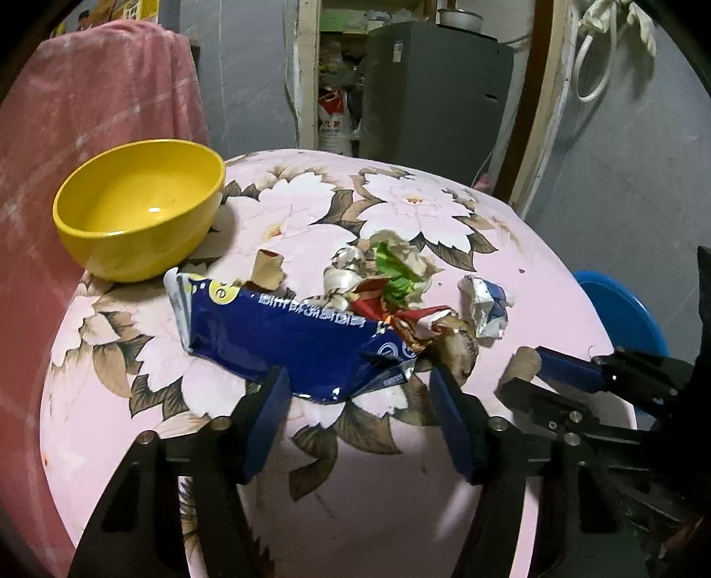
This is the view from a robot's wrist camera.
From the look of it, the crumpled white-and-blue wrapper near (485, 303) is 15.3 centimeters from the camera.
From where the picture was taken, the spot at pixel (231, 316) is about 11.7 centimeters away.
Taking depth into account, the red wrapper near (389, 317) and the torn brown scrap near (265, 269) are 7.5 centimeters apart.
Going straight from the green-and-white wrapper near (396, 270) to the yellow bowl near (137, 209) covers 22.6 centimeters.
The spot at pixel (497, 253) has a depth from the camera of 21.1 centimeters.
Comparing the crumpled blue snack wrapper near (284, 331) with the yellow bowl near (137, 209), the object at greater depth is the yellow bowl.
For the red wrapper near (389, 317) versus the pink flowered tablecloth near (400, 209), closer to the camera is the red wrapper.
